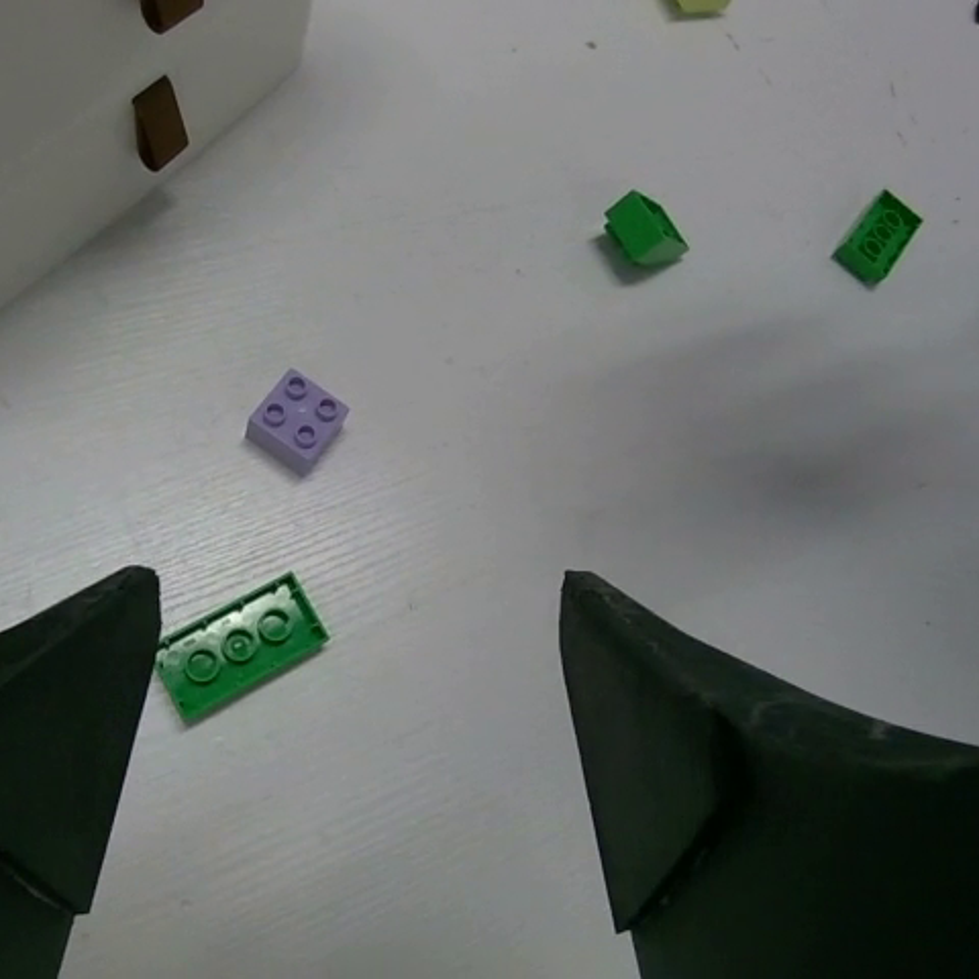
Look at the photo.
1. If I flick the chunkier dark green brick @ x=641, y=229 sideways toward whichever left-or-right border of the image is closest, does it go left or right?
right
2. If a divider is placed between the small green brick @ x=258, y=637 and the chunkier dark green brick @ x=641, y=229, on which side of it in the image does the small green brick @ x=258, y=637 end up, right or left?
left
3. Discarding the one that sits lower in the picture, which of the chunkier dark green brick @ x=641, y=229 or the small green brick @ x=258, y=637 is kept?
the chunkier dark green brick
